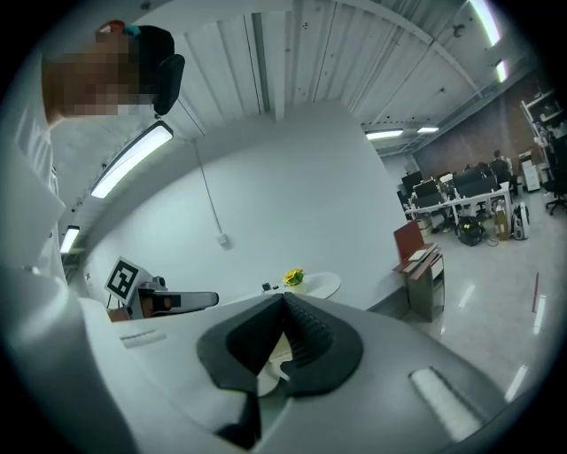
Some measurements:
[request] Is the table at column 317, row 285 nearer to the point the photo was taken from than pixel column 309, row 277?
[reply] Yes.
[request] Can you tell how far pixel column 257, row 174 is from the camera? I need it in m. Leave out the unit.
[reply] 1.257
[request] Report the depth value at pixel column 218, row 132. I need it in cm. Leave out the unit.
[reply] 129.0
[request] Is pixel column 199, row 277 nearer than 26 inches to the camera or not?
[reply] No.
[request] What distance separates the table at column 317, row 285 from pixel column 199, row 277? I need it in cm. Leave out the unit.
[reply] 112.7
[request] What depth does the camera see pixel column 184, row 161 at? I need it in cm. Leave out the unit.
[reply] 126.1
